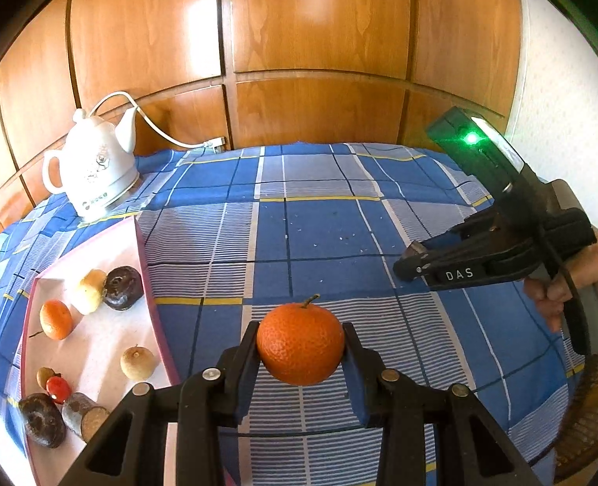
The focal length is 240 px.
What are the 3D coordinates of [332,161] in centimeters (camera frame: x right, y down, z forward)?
(6.0, -14.8, 41.2)

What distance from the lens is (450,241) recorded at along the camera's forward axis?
0.193 metres

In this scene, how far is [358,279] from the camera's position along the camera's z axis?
0.713 ft

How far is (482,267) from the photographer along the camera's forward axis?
10.6cm

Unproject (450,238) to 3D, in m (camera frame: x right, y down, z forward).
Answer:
(0.141, -0.007, 0.193)

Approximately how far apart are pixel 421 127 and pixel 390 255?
440 millimetres

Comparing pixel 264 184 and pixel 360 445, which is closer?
pixel 360 445

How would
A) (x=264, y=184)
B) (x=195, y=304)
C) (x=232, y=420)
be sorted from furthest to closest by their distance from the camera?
(x=264, y=184) > (x=195, y=304) > (x=232, y=420)

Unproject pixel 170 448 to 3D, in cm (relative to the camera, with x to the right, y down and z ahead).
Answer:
(-8.6, 13.2, 9.7)

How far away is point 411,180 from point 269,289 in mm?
312

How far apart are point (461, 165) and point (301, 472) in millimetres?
206

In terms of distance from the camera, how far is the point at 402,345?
16.4 cm

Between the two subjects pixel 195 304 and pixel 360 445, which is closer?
pixel 360 445

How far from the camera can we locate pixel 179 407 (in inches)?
2.02

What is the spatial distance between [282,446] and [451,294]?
20.0cm

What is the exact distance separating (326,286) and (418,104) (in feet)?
1.678

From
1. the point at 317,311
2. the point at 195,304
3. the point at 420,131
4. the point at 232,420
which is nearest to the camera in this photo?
the point at 232,420

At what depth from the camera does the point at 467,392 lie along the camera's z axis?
0.053m

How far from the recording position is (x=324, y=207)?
304 millimetres

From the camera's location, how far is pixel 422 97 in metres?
0.436

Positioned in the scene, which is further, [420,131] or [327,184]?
[420,131]

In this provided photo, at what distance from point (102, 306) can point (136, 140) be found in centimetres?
43.3

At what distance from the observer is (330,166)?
39.4 centimetres
